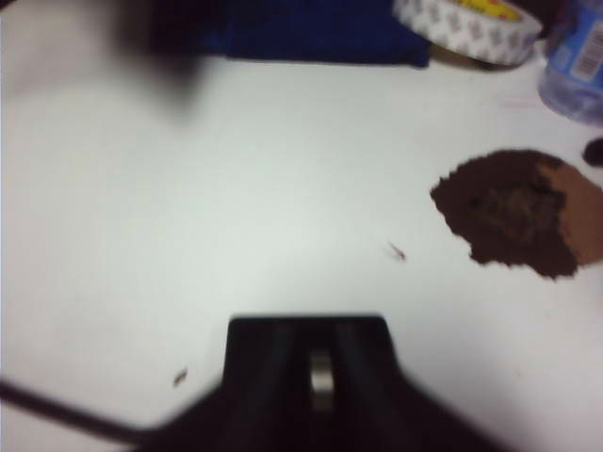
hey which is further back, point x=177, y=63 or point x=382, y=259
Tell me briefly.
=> Point x=177, y=63 is further away.
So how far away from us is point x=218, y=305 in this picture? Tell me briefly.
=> Around 6.2 in.
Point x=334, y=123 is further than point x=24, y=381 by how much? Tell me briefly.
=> About 4.5 in.
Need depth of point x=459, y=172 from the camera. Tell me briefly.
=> Looks like 9.1 in.
